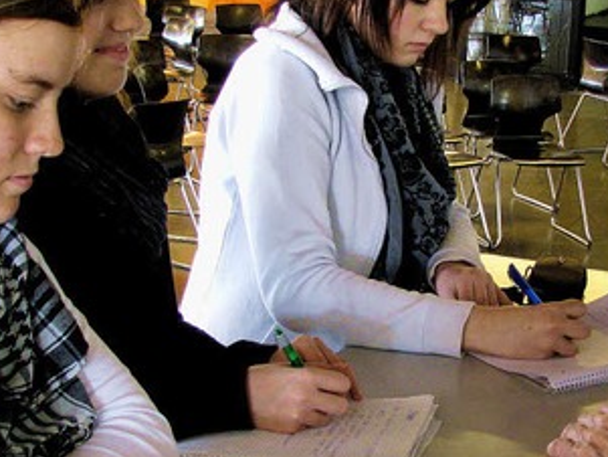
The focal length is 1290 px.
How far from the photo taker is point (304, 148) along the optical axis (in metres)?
2.30

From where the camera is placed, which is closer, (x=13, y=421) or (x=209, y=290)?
(x=13, y=421)

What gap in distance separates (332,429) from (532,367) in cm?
44

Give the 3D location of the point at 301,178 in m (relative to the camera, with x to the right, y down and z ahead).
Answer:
(0.00, -0.09, 2.29)

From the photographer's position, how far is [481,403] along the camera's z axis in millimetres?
1950

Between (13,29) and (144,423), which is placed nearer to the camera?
(13,29)

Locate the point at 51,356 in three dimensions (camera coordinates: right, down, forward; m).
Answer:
(-0.29, 0.15, 1.51)

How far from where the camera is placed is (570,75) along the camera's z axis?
13.1 m

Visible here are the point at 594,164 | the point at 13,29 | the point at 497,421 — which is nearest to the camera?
the point at 13,29

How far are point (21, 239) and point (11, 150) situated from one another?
218 millimetres

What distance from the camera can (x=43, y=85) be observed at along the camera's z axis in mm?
1312

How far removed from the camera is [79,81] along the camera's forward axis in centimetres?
195

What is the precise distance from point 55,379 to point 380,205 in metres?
1.01

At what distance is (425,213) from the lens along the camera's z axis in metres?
2.54

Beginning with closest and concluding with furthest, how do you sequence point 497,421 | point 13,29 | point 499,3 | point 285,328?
point 13,29 → point 497,421 → point 285,328 → point 499,3

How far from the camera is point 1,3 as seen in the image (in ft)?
4.17

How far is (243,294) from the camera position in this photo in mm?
2408

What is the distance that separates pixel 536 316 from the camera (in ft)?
7.04

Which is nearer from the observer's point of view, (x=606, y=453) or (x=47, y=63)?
(x=47, y=63)

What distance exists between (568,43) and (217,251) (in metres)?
11.1

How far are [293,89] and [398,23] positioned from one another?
0.28m

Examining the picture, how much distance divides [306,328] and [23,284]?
2.81 ft

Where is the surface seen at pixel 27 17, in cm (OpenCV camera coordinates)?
(-27, -21, 130)
